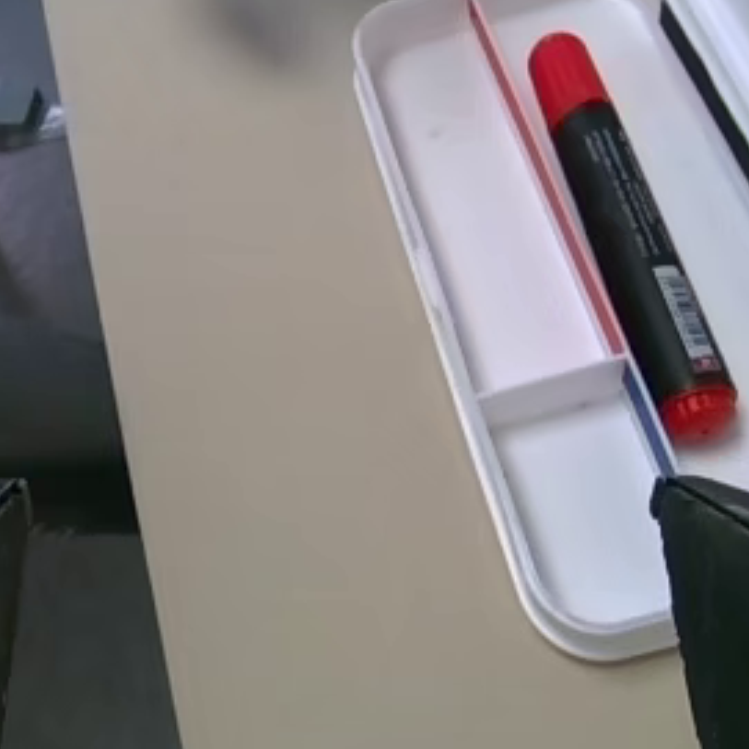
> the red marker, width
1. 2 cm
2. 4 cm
1
